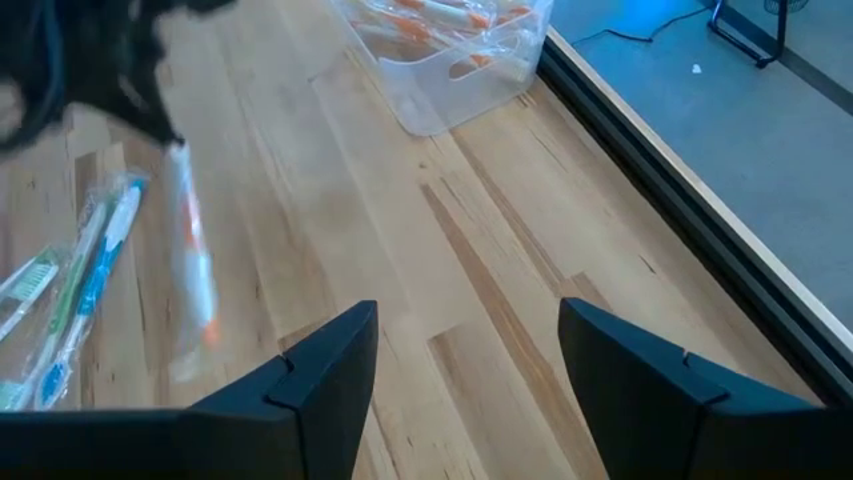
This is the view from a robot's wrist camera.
gripper to the toothbrush near (55, 380): go left or go right?
[A] right [B] left
Answer:
B
how much further does the gripper need to advance to be level with the toothbrush near (55, 380)
[A] 14 centimetres [B] 8 centimetres
Answer:
A
